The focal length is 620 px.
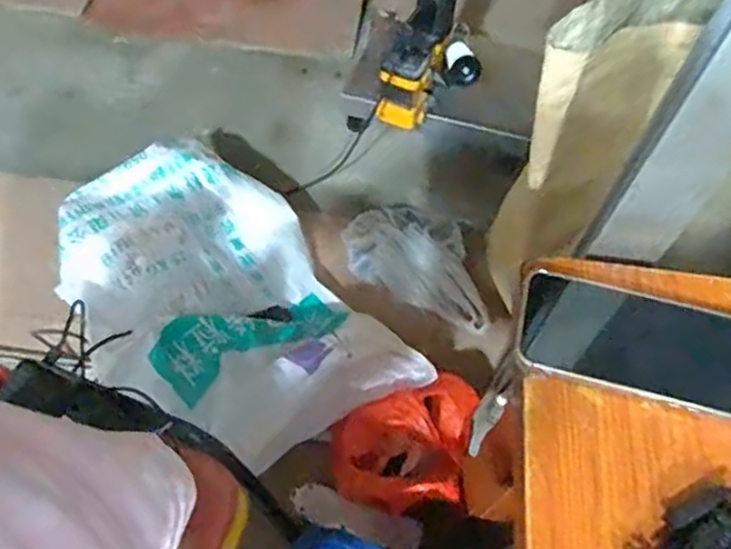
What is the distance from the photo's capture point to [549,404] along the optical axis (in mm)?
425

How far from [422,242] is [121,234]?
518mm

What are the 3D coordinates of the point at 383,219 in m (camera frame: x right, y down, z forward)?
(0.034, -0.105, 1.189)

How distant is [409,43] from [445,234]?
362 mm

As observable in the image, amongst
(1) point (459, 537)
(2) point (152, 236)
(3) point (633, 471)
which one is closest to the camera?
(3) point (633, 471)

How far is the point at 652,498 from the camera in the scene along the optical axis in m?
0.397

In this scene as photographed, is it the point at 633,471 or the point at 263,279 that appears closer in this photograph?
the point at 633,471

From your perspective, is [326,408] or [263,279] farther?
[263,279]

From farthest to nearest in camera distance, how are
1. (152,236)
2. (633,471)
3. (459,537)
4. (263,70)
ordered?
(263,70) → (152,236) → (459,537) → (633,471)

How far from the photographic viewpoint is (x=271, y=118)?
1.415m

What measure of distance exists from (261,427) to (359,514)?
19.8cm

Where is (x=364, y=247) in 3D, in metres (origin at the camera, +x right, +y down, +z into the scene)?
(-0.002, -0.050, 1.160)

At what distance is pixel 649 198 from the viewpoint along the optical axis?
442mm

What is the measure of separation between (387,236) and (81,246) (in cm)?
52.3

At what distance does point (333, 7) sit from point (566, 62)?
115.7 centimetres

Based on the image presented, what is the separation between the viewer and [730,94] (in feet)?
1.188

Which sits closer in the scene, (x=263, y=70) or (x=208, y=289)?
(x=208, y=289)

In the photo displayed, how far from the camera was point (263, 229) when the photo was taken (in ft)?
3.728

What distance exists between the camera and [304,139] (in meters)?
1.374

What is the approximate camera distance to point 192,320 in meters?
0.956

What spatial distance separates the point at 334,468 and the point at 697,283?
0.605 metres

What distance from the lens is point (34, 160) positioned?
132.6 cm

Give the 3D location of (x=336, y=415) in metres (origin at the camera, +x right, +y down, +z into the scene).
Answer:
(-0.044, 0.213, 0.935)
